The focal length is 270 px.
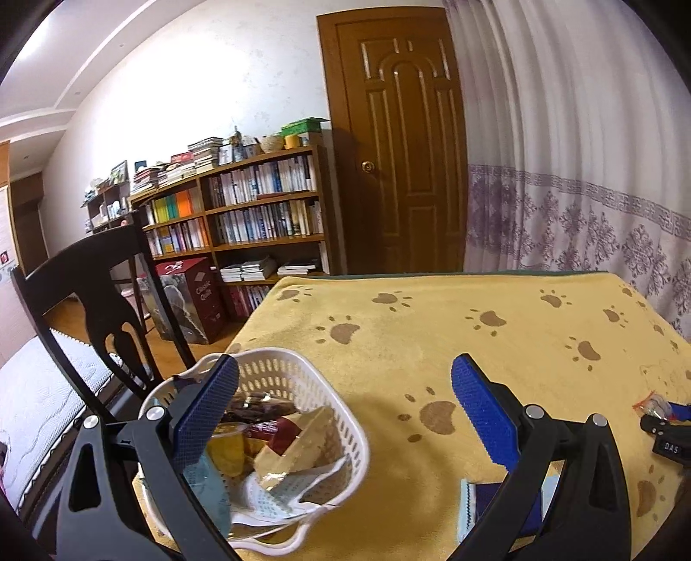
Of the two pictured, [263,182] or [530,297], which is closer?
[530,297]

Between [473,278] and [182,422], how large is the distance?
500 mm

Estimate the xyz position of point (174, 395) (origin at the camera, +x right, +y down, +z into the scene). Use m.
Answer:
(-0.153, 0.103, 0.190)

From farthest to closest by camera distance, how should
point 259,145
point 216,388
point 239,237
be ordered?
point 239,237
point 259,145
point 216,388

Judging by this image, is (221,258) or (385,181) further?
(221,258)

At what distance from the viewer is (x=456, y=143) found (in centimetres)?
135.2

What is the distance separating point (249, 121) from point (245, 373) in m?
1.761

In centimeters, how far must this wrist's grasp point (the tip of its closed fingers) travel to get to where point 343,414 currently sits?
7.3

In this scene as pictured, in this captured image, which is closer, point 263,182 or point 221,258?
point 263,182

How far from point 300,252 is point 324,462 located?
1.631 m

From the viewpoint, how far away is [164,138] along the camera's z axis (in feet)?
5.057

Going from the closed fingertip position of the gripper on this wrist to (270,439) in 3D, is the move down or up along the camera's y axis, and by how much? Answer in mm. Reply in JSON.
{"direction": "down", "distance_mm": 75}

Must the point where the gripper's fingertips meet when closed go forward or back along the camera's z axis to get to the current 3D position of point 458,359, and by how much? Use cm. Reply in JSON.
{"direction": "back", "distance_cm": 2.7}

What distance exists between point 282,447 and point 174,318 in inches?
25.31

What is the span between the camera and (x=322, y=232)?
59.39 inches

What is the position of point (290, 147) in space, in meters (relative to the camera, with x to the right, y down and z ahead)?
(-0.288, -0.742, 1.307)

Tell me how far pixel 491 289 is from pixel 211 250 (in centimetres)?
170.8

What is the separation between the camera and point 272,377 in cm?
24.1

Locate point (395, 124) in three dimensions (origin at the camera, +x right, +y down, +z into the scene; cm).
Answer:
(31.6, -94.7, 137.1)

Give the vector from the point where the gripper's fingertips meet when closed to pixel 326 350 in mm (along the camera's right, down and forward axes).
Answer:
(-20, 51, 200)

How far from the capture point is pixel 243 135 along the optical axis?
1.483 meters

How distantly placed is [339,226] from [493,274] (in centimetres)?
128.1

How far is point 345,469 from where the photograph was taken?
0.486 feet

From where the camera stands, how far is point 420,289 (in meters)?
0.454

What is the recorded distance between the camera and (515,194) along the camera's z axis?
3.382ft

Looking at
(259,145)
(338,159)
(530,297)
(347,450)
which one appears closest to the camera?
(347,450)

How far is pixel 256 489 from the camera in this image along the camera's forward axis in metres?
0.134
